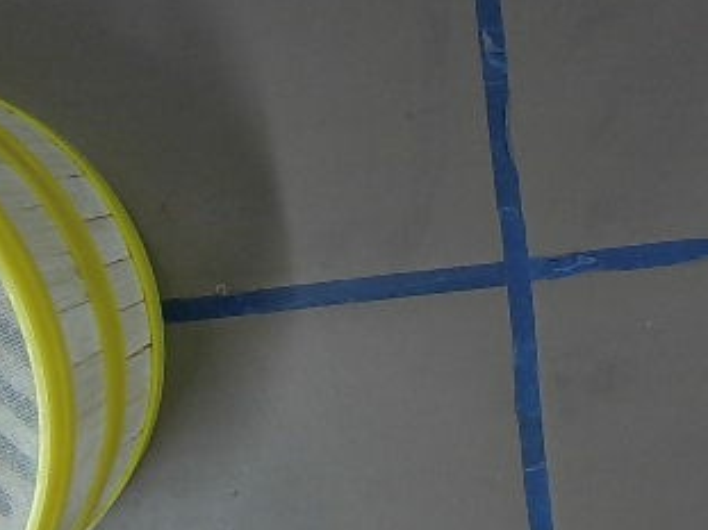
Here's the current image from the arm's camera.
**Question:** What's the depth of the spot at <684, 189> in this frame? Answer in a sentence.
**Answer:** From where the picture was taken, the spot at <684, 189> is about 0.421 m away.

**Question:** Report the depth value at the spot at <513, 208>. Answer in a sentence.
**Answer:** From the lens, the spot at <513, 208> is about 0.428 m away.

**Question:** Depth to the spot at <167, 362>, please. Answer in a sentence.
**Answer:** The z-distance from the camera to the spot at <167, 362> is 0.445 m.

**Question:** Next: depth of the spot at <48, 17> minus depth of the spot at <55, 501>. Answer in a sentence.
**Answer:** Along the optical axis, the spot at <48, 17> is offset behind the spot at <55, 501> by 0.106 m.

